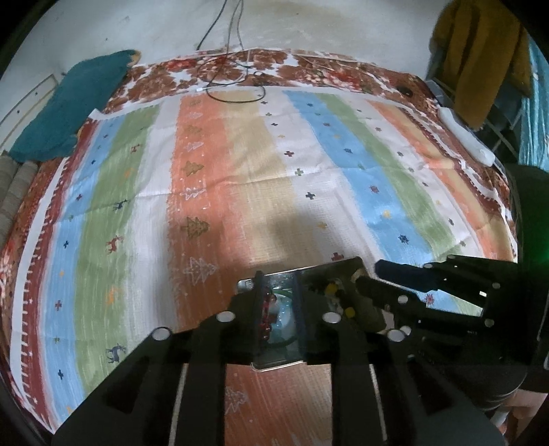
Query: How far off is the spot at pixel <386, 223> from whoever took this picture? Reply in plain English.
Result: 0.337 m from the camera.
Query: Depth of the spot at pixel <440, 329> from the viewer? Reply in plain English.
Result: It's roughly 0.076 m from the lens.
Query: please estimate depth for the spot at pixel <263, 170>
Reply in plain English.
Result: Depth: 0.368 m.
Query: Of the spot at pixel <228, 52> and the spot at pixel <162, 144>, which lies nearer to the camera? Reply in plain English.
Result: The nearer one is the spot at pixel <162, 144>.
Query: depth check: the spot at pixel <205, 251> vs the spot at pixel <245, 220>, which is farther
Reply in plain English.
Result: The spot at pixel <245, 220>.
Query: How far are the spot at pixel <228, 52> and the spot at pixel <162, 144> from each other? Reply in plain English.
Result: I get 0.635 m.
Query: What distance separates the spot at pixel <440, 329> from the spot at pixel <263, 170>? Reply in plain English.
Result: 0.348 m or so.
